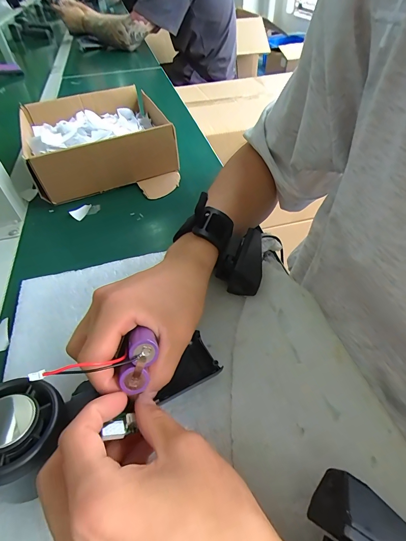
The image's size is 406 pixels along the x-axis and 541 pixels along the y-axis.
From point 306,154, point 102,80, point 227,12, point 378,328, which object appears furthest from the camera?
point 227,12

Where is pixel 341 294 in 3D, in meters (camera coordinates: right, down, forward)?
(0.120, 0.021, 0.251)

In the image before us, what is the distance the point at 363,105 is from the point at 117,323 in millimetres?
242

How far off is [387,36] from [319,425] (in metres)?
0.27

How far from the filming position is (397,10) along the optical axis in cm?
18.1

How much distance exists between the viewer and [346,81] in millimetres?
223

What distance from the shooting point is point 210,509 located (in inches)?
4.75

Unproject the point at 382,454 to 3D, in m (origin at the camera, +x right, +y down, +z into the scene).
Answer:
(0.120, 0.124, 0.194)

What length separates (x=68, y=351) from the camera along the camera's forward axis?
0.688 feet

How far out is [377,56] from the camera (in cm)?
19.8

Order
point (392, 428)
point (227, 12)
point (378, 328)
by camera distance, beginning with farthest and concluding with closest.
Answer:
1. point (227, 12)
2. point (378, 328)
3. point (392, 428)

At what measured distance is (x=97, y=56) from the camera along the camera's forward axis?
111.2cm

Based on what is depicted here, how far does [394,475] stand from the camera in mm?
186

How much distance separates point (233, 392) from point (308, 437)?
0.06 meters

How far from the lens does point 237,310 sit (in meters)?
0.27

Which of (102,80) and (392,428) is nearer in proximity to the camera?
(392,428)

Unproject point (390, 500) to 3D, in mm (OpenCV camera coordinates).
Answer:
(114, 139, 176)

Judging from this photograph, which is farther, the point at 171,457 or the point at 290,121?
the point at 290,121

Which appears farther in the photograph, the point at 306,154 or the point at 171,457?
the point at 306,154

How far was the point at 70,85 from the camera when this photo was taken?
839mm

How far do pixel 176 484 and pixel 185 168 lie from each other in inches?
16.26

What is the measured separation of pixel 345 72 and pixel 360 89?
1.8 centimetres

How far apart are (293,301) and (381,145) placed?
144 mm
